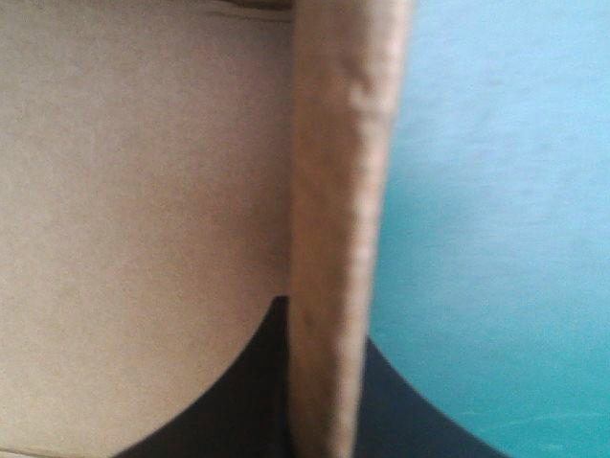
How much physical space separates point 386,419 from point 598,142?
0.419 ft

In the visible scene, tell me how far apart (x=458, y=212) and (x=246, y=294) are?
0.080 m

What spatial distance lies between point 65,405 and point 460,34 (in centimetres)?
19.8

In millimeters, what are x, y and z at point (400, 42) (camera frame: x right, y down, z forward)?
(30, -58, 146)

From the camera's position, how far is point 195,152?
0.517 ft

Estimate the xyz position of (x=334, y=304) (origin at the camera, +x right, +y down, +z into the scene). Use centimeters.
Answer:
(0.7, 1.8, 11.6)

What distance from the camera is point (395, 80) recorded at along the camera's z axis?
14.9 centimetres

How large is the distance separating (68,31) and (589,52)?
0.533 ft

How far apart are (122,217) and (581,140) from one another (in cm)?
15.5

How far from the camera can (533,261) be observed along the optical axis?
0.166 metres

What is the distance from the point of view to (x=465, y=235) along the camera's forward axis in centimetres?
16.5

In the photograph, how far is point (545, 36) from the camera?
0.142 metres

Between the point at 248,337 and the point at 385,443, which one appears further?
the point at 248,337

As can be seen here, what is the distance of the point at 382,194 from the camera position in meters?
0.163

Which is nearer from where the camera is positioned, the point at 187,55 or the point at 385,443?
the point at 385,443

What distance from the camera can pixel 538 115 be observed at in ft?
0.493

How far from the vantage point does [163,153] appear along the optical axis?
0.158m

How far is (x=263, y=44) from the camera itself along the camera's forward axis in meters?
0.146

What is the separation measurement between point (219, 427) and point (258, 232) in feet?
0.338

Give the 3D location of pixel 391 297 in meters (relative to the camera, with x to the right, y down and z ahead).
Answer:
(0.031, 0.025, 0.175)

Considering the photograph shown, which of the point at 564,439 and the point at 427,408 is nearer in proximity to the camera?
the point at 427,408
